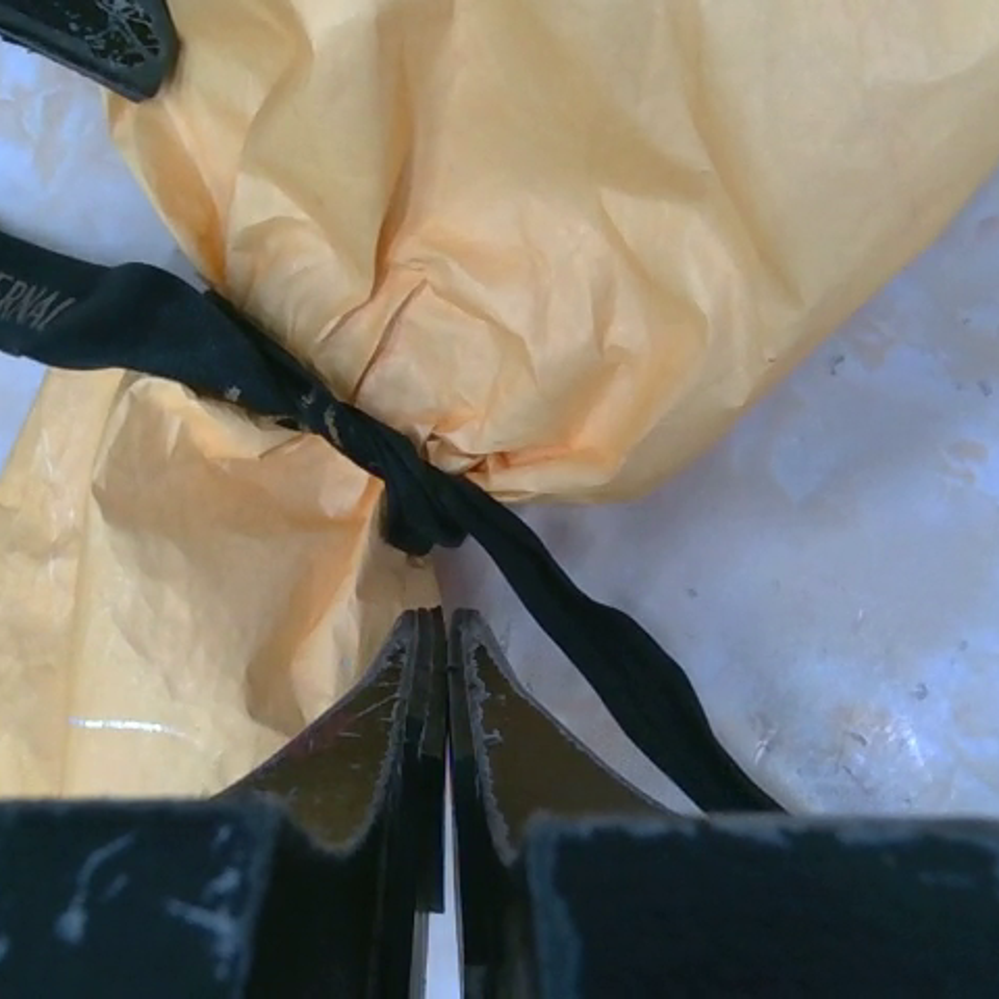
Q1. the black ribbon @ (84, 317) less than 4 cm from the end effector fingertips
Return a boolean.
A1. false

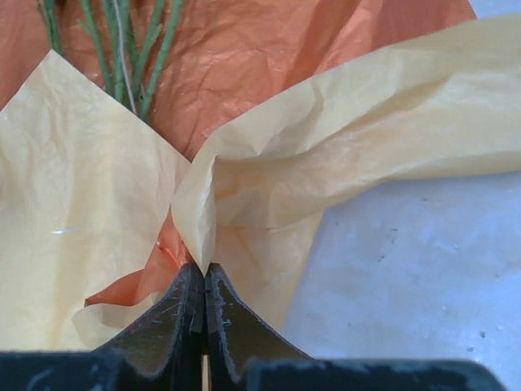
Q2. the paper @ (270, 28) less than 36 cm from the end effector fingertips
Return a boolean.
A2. true

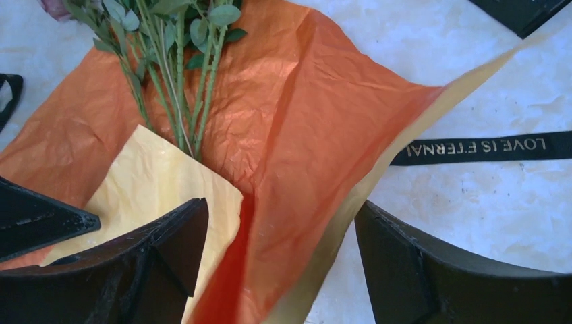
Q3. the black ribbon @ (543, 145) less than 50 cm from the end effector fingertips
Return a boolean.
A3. true

